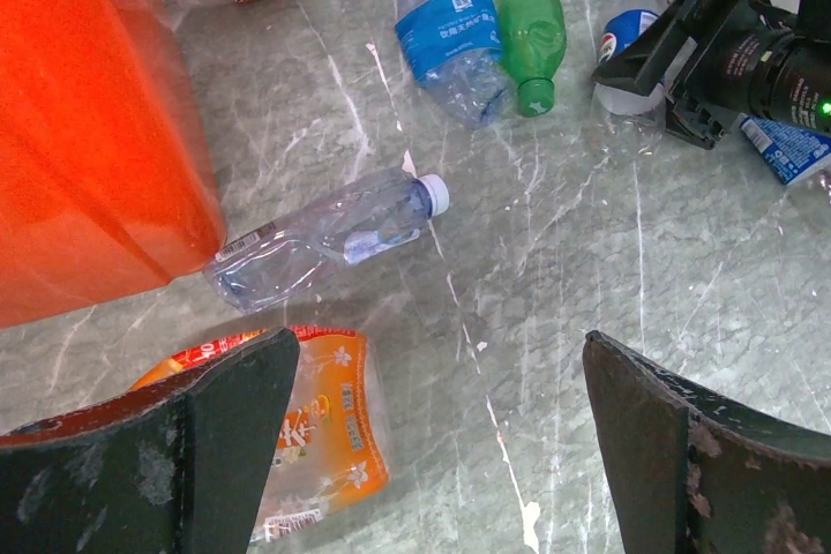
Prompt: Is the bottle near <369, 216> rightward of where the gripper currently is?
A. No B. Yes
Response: A. No

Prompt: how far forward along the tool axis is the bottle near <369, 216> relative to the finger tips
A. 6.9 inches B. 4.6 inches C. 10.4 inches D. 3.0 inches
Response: A. 6.9 inches

